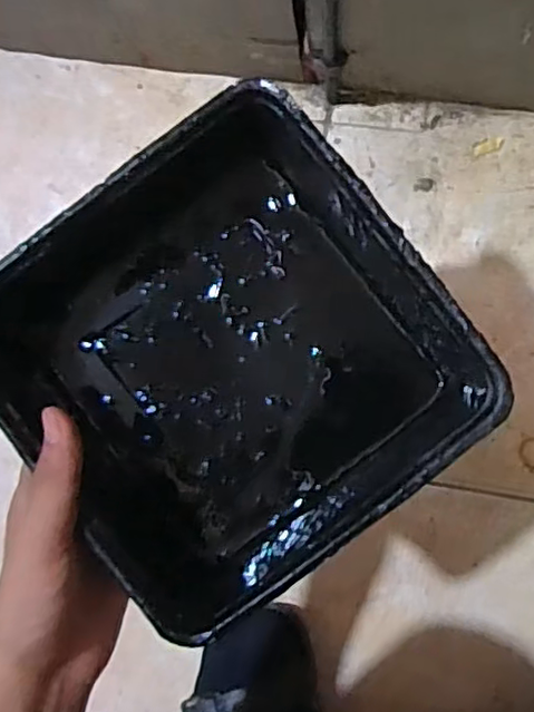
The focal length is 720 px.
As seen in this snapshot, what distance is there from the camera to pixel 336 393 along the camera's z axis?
1.283 ft

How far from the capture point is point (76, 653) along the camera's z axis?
0.350 meters

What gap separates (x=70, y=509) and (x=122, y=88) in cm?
49.5

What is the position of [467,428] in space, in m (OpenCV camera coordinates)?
(0.091, 0.033, 0.326)

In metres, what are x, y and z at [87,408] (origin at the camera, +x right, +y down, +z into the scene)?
(-0.096, 0.028, 0.383)

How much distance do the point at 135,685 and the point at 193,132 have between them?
21.31 inches

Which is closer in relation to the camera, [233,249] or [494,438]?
[233,249]

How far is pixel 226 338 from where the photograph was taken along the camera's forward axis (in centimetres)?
39.5

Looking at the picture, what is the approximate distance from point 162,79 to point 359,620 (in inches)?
21.34

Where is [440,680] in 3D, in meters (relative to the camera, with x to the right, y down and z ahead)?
(0.155, 0.290, 0.643)

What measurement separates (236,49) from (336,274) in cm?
32.7

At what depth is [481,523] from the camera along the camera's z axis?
641 millimetres

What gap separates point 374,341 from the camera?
388 mm

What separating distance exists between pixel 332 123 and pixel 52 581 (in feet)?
1.642

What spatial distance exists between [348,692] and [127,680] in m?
0.205

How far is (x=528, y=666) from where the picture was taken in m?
0.635

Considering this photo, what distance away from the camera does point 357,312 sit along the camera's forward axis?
38.8cm

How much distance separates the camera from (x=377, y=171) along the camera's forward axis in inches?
26.15

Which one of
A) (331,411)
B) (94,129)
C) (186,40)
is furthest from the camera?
(94,129)

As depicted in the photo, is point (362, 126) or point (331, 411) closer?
point (331, 411)

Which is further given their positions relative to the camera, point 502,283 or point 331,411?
point 502,283

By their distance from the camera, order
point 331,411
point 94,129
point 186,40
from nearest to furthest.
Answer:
point 331,411
point 186,40
point 94,129

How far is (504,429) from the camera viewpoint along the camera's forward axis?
2.108 feet
